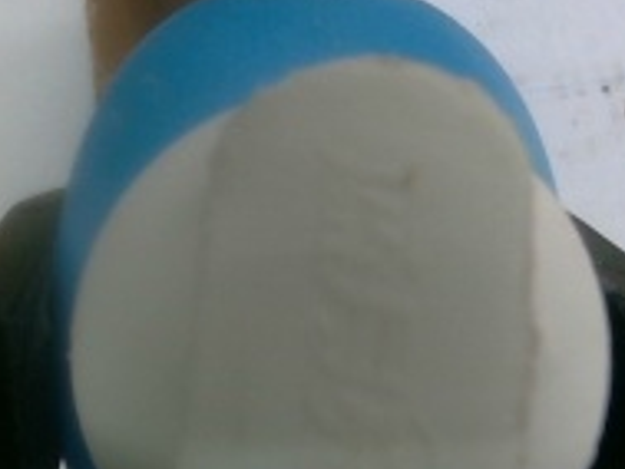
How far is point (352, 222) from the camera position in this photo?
0.210 ft

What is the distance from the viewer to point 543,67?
41.9 centimetres

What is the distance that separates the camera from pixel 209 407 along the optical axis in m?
0.06

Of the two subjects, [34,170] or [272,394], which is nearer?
[272,394]

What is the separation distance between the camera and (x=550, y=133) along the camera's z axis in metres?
0.42

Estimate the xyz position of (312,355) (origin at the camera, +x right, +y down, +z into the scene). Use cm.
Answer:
(0.0, 1.0, 6.4)

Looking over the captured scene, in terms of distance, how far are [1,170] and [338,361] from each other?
0.41m

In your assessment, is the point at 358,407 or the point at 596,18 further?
the point at 596,18

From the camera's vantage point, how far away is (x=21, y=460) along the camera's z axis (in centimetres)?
7.4

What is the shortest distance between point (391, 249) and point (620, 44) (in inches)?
15.92

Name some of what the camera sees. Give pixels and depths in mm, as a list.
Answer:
- bottle (322,315): 64 mm

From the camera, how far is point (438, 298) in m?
0.07

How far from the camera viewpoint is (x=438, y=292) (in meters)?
0.07

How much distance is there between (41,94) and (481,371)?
0.41m

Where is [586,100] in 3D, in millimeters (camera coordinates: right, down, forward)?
(149, -74, 418)

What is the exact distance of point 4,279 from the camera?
0.251 feet
